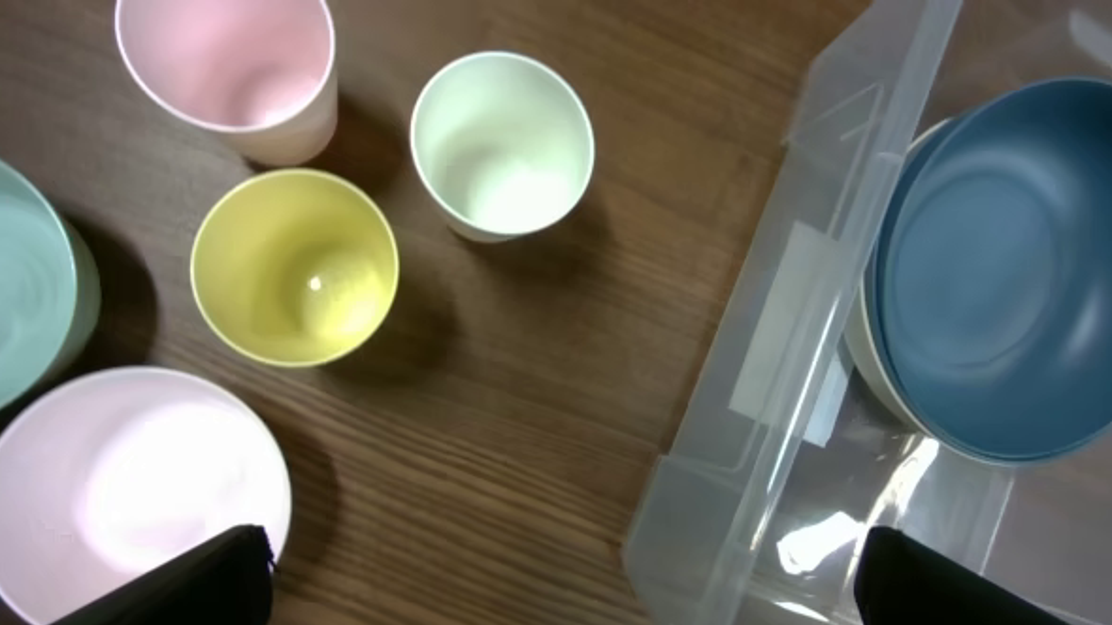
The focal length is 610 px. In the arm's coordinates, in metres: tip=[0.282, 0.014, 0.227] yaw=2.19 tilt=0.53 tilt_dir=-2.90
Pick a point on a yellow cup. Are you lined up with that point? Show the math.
Yellow cup: at (293, 256)
Spot straight below the gripper: (471, 416)
Gap right in the picture ≈ -0.090 m
Gap up in the picture ≈ 0.081 m
Picture right, in the arm's axes = (cos(yaw), sin(yaw)) = (cos(2.19), sin(2.19)) = (-0.580, 0.814)
Picture up, in the arm's axes = (-sin(yaw), cos(yaw)) = (-0.814, -0.580)
Move = gap right * picture right + gap up * picture up = -0.090 * (-0.580, 0.814) + 0.081 * (-0.814, -0.580) = (-0.014, -0.120) m
Target = tip + move = (0.282, 0.014) + (-0.014, -0.120) = (0.268, -0.106) m
Length of the move = sqrt((-0.014)^2 + (-0.120)^2) = 0.121 m
Lined up (within 0.02 m)? 0.121 >= 0.02, so no
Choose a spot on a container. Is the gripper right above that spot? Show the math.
Container: at (967, 57)
Spot straight below the gripper: (471, 416)
Gap right in the picture ≈ 0.287 m
Gap up in the picture ≈ 0.213 m
Picture right, in the arm's axes = (cos(yaw), sin(yaw)) = (cos(2.19), sin(2.19)) = (-0.580, 0.814)
Picture up, in the arm's axes = (-sin(yaw), cos(yaw)) = (-0.814, -0.580)
Move = gap right * picture right + gap up * picture up = 0.287 * (-0.580, 0.814) + 0.213 * (-0.814, -0.580) = (-0.340, 0.110) m
Target = tip + move = (0.282, 0.014) + (-0.340, 0.110) = (-0.058, 0.124) m
Length of the move = sqrt((-0.340)^2 + 0.110^2) = 0.357 m
Lined up (within 0.02 m)? 0.357 >= 0.02, so no
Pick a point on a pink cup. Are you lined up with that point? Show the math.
Pink cup: at (225, 57)
Spot straight below the gripper: (471, 416)
Gap right in the picture ≈ -0.123 m
Gap up in the picture ≈ 0.176 m
Picture right, in the arm's axes = (cos(yaw), sin(yaw)) = (cos(2.19), sin(2.19)) = (-0.580, 0.814)
Picture up, in the arm's axes = (-sin(yaw), cos(yaw)) = (-0.814, -0.580)
Move = gap right * picture right + gap up * picture up = -0.123 * (-0.580, 0.814) + 0.176 * (-0.814, -0.580) = (-0.072, -0.202) m
Target = tip + move = (0.282, 0.014) + (-0.072, -0.202) = (0.210, -0.188) m
Length of the move = sqrt((-0.072)^2 + (-0.202)^2) = 0.214 m
Lined up (within 0.02 m)? 0.214 >= 0.02, so no
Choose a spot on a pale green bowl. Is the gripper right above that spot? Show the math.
Pale green bowl: at (32, 294)
Spot straight below the gripper: (471, 416)
Gap right in the picture ≈ -0.207 m
Gap up in the picture ≈ 0.059 m
Picture right, in the arm's axes = (cos(yaw), sin(yaw)) = (cos(2.19), sin(2.19)) = (-0.580, 0.814)
Picture up, in the arm's axes = (-sin(yaw), cos(yaw)) = (-0.814, -0.580)
Move = gap right * picture right + gap up * picture up = -0.207 * (-0.580, 0.814) + 0.059 * (-0.814, -0.580) = (0.072, -0.203) m
Target = tip + move = (0.282, 0.014) + (0.072, -0.203) = (0.354, -0.189) m
Length of the move = sqrt(0.072^2 + (-0.203)^2) = 0.215 m
Lined up (within 0.02 m)? 0.215 >= 0.02, so no
